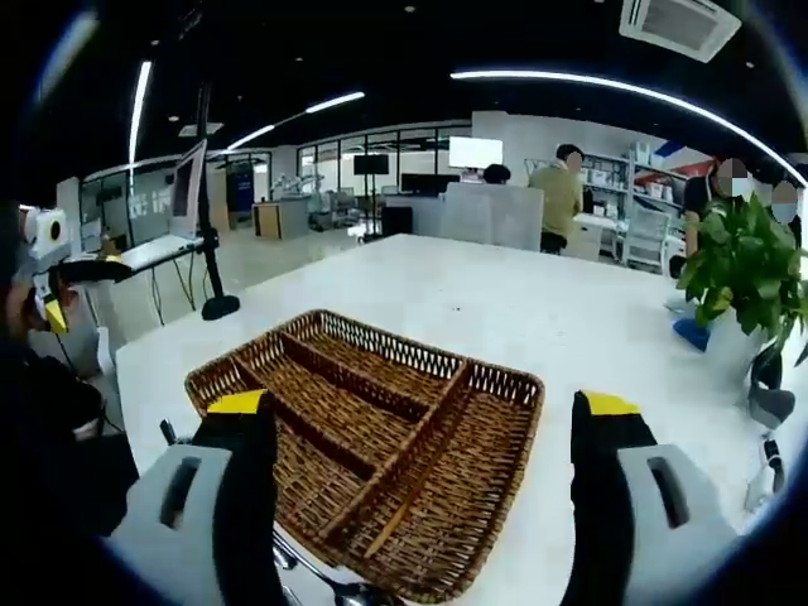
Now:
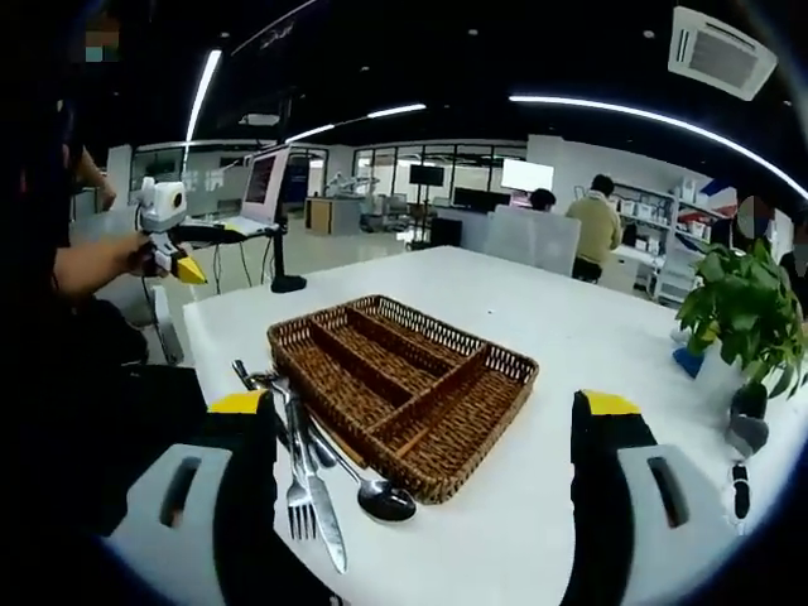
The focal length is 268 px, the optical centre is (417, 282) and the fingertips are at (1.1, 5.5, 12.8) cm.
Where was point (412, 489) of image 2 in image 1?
[404, 593]
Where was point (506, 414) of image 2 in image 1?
[519, 468]
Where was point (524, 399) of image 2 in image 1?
[531, 431]
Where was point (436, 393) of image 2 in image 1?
[410, 449]
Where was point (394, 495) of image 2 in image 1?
[382, 603]
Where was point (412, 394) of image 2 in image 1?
[373, 464]
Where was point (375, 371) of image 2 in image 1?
[319, 432]
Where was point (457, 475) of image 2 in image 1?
[468, 573]
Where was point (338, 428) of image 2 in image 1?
[287, 520]
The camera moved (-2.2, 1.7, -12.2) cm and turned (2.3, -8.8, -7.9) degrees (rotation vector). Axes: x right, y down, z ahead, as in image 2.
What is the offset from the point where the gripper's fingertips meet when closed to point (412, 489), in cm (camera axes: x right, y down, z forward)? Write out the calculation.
Match in image 1: (404, 593)
Lens distortion: too large to triangulate
Estimated depth ≈ 19.5 cm
Right of the camera ≈ -0.5 cm
Down from the camera ≈ 19.4 cm
Offset = (right, down, depth) - fingertips = (-0.5, 19.4, 19.5) - (1.1, 5.5, 12.8) = (-1.6, 13.9, 6.7) cm
Would closing now pinch that exact spot? no
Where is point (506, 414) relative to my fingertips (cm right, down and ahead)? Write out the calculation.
Match in image 1: (519, 468)
Lens distortion: too large to triangulate
Estimated depth ≈ 25.7 cm
Right of the camera ≈ 9.9 cm
Down from the camera ≈ 14.6 cm
Offset = (right, down, depth) - fingertips = (9.9, 14.6, 25.7) - (1.1, 5.5, 12.8) = (8.8, 9.1, 12.9) cm
Would closing now pinch that exact spot? no
